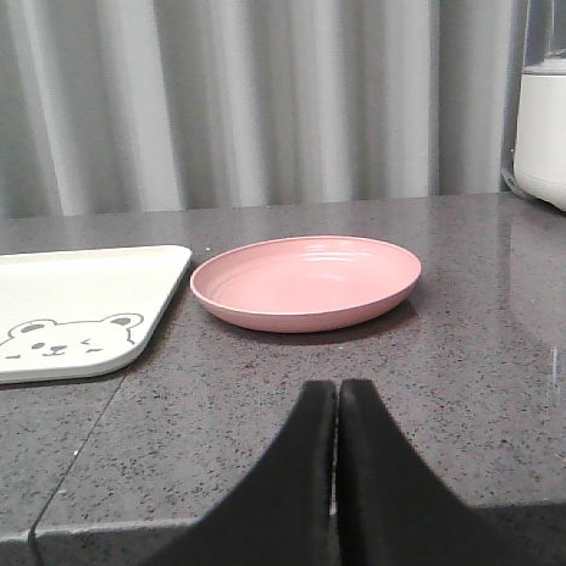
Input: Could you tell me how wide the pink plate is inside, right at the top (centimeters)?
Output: 18.4 centimeters
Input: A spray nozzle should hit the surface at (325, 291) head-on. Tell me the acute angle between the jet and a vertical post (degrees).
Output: 1°
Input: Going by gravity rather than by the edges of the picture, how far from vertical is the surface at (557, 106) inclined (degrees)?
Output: 1°
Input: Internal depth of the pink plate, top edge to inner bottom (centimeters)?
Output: 2.2 centimeters
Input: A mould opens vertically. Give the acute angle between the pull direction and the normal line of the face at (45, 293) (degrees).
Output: 2°
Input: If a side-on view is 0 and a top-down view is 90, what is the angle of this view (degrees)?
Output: 20°
